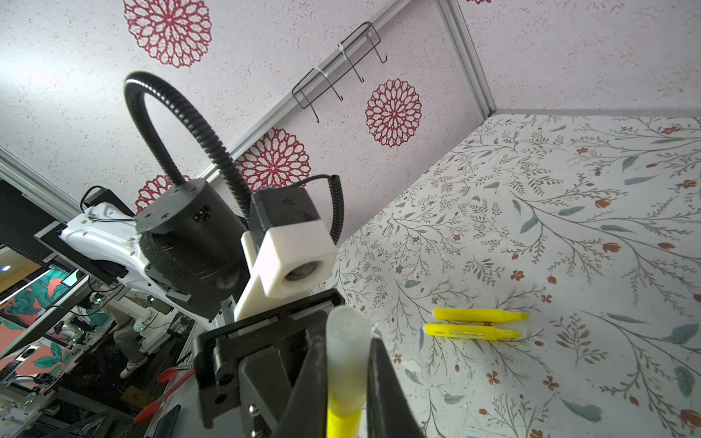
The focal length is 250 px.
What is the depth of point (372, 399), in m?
0.064
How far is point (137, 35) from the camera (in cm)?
53.4
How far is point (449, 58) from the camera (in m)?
0.691
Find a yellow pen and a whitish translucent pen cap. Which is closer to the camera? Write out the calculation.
Yellow pen: at (480, 315), depth: about 33.8 cm
Whitish translucent pen cap: at (349, 329), depth: about 8.1 cm
Compare the depths: 8.1 < 33.8
Closer to the camera: whitish translucent pen cap
